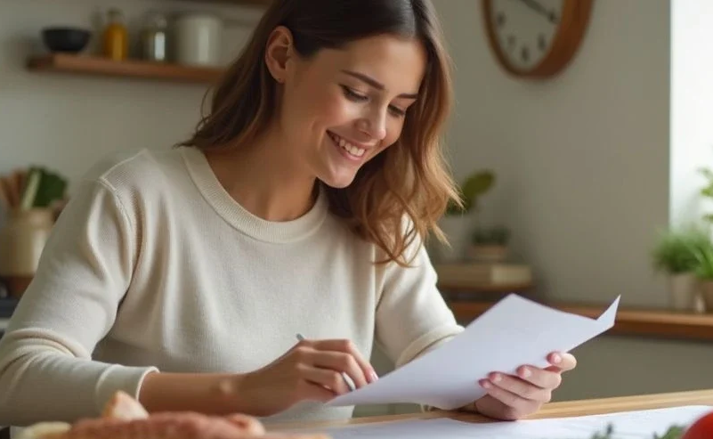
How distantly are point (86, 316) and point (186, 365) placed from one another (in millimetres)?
220

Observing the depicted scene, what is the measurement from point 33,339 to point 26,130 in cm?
248

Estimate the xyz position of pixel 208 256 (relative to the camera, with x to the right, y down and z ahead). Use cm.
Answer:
(-23, 6, 187)

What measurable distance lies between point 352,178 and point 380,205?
0.13 m

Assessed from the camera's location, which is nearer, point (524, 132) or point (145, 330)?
point (145, 330)

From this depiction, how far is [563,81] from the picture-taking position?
3.72 metres

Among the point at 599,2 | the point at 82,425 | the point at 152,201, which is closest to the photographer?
the point at 82,425

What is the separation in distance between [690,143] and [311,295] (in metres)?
1.77

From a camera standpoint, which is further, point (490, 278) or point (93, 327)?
point (490, 278)

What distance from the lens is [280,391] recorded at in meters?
1.41

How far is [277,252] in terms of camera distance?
1931mm

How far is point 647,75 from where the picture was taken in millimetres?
3420

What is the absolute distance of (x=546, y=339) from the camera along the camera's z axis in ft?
4.94

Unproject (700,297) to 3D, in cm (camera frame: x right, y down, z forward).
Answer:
(89, 20, 319)

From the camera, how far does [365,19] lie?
1.79 m

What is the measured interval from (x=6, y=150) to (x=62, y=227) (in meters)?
2.30

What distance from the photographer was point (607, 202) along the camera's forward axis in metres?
3.56

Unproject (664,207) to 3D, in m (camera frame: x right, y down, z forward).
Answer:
(0.84, -0.03, 3.37)

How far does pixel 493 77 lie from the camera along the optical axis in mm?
3990

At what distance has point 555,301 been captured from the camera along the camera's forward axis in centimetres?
357

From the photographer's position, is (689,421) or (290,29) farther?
(290,29)

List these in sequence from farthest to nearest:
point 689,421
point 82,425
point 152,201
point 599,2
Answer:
point 599,2 → point 152,201 → point 689,421 → point 82,425

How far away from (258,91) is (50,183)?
202cm
